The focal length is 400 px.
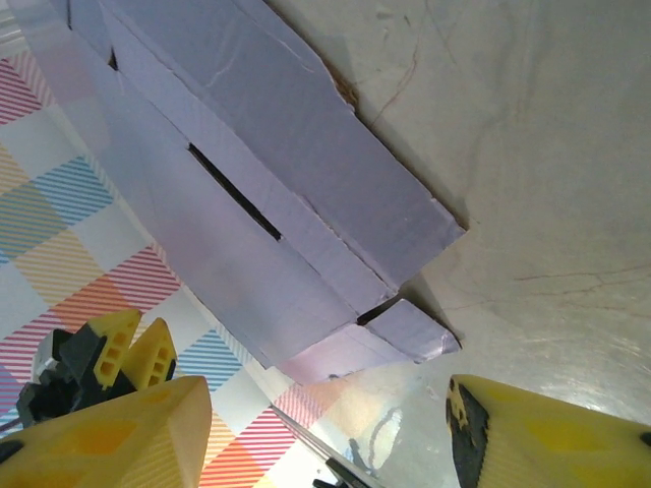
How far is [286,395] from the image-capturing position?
0.467 meters

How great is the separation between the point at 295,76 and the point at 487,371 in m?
0.100

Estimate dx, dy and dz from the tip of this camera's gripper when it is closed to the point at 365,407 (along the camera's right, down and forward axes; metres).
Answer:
(0.026, 0.064, 0.150)

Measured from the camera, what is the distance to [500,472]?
67mm

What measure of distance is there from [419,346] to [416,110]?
3.30 inches

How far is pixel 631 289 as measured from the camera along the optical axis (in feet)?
0.228

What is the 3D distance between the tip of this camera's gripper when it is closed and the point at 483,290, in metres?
0.046

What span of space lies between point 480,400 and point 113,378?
1.001ft

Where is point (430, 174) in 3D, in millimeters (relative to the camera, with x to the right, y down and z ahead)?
(25, -16, 89)

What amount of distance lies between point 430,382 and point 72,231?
2.067 feet

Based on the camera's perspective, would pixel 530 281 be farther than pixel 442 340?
No

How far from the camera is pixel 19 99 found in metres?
0.602

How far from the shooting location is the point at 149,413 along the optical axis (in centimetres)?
7.3

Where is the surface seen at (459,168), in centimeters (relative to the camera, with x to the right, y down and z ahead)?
(2.8, -1.6, 8.2)

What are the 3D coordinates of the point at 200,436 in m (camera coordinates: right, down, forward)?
(-0.027, 0.043, 0.089)

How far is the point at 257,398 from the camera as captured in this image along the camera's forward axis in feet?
2.305

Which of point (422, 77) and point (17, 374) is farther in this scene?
point (17, 374)

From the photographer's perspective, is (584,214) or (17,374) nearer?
(584,214)

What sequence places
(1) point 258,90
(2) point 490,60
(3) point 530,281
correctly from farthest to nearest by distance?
(1) point 258,90 > (3) point 530,281 > (2) point 490,60

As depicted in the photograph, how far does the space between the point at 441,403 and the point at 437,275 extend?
0.074 meters

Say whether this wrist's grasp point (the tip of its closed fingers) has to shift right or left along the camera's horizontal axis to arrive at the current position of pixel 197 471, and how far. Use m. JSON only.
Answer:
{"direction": "left", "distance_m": 0.028}

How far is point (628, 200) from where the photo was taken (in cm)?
6.1

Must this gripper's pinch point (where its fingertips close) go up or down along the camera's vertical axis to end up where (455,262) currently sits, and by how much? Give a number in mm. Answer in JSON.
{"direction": "up", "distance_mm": 31}

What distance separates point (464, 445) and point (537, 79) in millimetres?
72

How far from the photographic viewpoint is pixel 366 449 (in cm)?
31.4

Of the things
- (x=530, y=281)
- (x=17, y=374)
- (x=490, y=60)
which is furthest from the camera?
(x=17, y=374)

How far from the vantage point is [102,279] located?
0.622 metres
